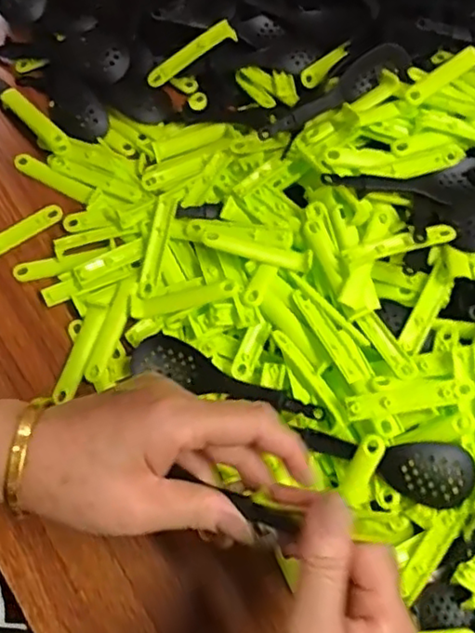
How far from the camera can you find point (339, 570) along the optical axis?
10.50 inches

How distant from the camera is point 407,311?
16.29 inches

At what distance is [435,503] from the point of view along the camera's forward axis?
36.7 centimetres

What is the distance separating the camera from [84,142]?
48.0cm

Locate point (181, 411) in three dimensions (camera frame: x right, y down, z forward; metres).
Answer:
(-0.027, 0.045, 0.293)

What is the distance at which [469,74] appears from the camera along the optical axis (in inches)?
18.55

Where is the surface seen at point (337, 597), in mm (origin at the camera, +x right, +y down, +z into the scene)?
(42, 118, 257)

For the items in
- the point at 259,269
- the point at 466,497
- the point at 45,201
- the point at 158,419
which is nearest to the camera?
the point at 158,419

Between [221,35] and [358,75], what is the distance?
0.370ft

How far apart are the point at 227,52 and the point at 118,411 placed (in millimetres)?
329

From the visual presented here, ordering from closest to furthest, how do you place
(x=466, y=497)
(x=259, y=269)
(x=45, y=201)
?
(x=466, y=497) → (x=259, y=269) → (x=45, y=201)

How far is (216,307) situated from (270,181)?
0.345 feet

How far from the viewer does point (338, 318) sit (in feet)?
1.34

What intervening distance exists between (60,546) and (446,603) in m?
0.25

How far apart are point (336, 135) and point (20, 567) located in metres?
0.36

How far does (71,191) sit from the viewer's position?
18.58 inches

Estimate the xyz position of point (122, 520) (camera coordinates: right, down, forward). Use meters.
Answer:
(-0.055, 0.097, 0.291)

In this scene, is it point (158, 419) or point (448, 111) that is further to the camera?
point (448, 111)

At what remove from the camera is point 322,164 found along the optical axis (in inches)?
17.30

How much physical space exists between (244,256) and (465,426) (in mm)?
178

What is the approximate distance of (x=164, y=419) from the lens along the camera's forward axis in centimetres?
29.0

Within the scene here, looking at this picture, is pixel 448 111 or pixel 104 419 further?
pixel 448 111

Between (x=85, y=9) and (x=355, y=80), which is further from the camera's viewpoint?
(x=85, y=9)
